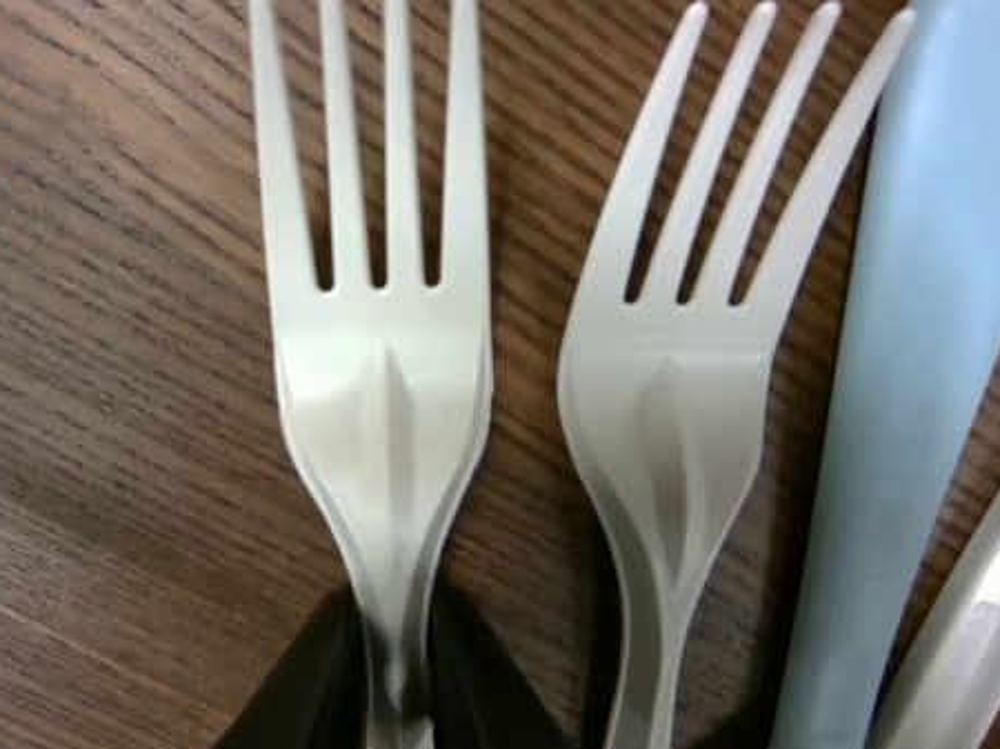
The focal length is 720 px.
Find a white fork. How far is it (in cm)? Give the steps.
Location: (665, 361)
Edges: (567, 324), (765, 389)
Apparent size = sqrt((765 - 567)^2 + (389 - 324)^2) = 208 px
Physical size: about 2.6 cm
Depth = focal length * physical size / apparent size = 720 * 2.6 / 208 = 9.0 cm
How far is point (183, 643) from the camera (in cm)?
10.0
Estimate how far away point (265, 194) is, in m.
0.087
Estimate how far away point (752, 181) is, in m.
0.087
